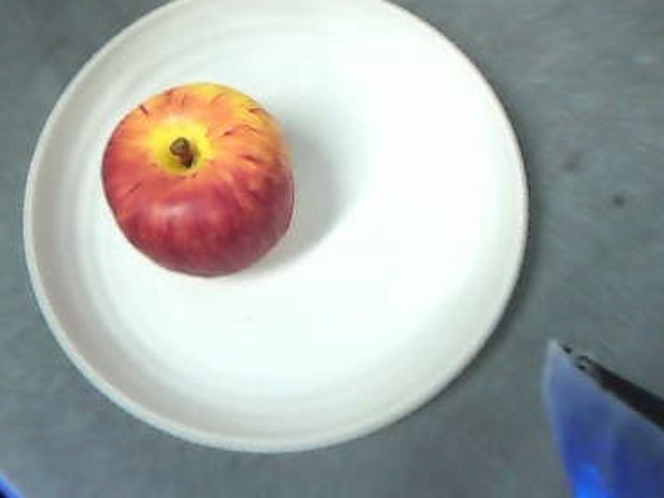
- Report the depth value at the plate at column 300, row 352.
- Looks like 32.9 cm.
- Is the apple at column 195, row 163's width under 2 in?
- no
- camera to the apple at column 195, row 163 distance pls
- About 28.3 cm.
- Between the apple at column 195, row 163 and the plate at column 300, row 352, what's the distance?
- roughly 9.5 cm
